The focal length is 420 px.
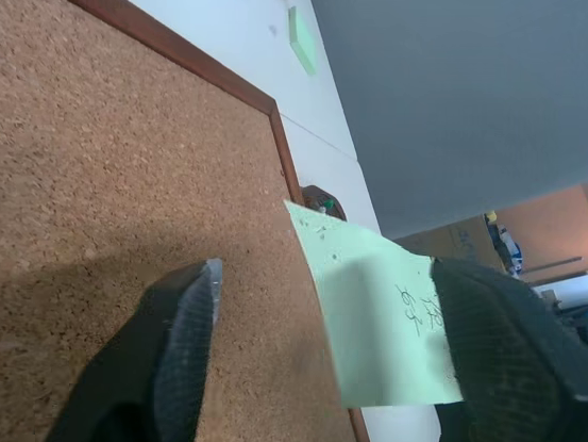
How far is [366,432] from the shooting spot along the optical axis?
0.910 ft

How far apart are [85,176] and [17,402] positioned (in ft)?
0.229

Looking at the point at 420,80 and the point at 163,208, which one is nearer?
the point at 163,208

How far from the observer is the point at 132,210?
15.0cm

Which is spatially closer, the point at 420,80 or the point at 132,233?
the point at 132,233

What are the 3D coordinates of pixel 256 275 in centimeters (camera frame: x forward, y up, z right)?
(21.6, -2.9, -1.9)

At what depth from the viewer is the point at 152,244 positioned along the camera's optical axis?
0.154 m

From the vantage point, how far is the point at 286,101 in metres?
0.400

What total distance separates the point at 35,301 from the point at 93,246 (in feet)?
0.086

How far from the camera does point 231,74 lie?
0.861 feet

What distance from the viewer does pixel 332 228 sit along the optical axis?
158 mm

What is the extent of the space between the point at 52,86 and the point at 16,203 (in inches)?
1.82

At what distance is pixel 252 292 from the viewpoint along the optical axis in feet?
0.676

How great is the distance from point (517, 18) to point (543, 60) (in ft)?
0.239

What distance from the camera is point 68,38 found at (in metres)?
0.149

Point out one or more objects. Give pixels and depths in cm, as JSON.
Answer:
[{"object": "note", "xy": [375, 316], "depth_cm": 14.2}]

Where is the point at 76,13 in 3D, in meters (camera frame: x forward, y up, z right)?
(0.157, 0.078, -0.082)

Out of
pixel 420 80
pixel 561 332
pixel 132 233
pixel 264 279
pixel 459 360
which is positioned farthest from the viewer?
pixel 420 80
